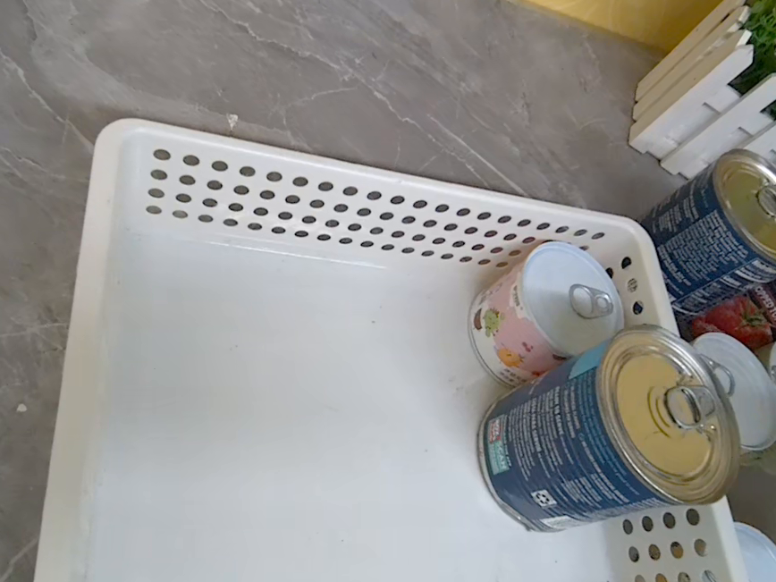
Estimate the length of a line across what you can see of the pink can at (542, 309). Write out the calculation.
Real size: about 9.5 cm
Opposite edges: (474, 346), (607, 274)
Size in the image = sqrt((607 - 474)^2 + (346 - 274)^2) = 151 px
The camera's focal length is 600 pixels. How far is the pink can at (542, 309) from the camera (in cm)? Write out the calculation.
Distance from the camera = focal length * real size / size in the image = 600 * 9.5 / 151 = 37.7 cm
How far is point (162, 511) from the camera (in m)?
0.305
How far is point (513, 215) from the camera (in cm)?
36.7
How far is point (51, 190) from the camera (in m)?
0.352
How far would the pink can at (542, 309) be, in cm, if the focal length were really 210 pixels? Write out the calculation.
Distance from the camera = focal length * real size / size in the image = 210 * 9.5 / 151 = 13.2 cm
